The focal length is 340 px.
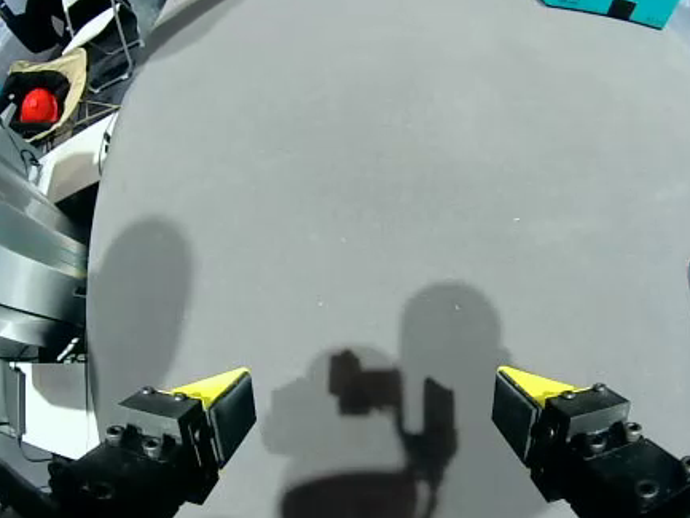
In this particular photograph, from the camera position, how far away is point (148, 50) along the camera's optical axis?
1.292 ft

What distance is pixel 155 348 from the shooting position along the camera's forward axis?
0.26 meters

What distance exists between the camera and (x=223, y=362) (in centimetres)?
24.4

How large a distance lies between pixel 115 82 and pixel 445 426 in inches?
89.00

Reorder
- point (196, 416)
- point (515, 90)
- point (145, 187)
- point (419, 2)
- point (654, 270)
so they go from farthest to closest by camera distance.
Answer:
1. point (419, 2)
2. point (145, 187)
3. point (515, 90)
4. point (654, 270)
5. point (196, 416)

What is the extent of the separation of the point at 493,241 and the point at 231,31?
42.2 centimetres

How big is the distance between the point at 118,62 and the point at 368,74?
2234mm

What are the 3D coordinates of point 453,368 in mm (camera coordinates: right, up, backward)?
(75, -78, -221)

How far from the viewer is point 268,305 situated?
0.25 m

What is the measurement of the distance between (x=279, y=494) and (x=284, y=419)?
0.06 meters

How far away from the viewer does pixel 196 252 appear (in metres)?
0.28

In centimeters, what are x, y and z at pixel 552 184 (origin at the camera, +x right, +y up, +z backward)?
(17.8, 6.5, -24.8)

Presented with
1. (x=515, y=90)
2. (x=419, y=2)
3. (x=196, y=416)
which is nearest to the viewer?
(x=196, y=416)

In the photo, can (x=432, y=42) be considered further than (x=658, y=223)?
Yes

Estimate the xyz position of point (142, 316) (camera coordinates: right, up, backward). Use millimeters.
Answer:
(-185, -52, -265)

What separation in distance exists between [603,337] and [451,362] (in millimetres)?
131

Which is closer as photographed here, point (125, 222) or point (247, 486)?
point (247, 486)

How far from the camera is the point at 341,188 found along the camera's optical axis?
0.27 meters

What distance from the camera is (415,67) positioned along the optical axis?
0.994 feet

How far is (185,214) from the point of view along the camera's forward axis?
28.8 cm

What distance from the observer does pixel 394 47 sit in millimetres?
316

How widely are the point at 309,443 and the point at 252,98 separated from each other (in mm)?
325
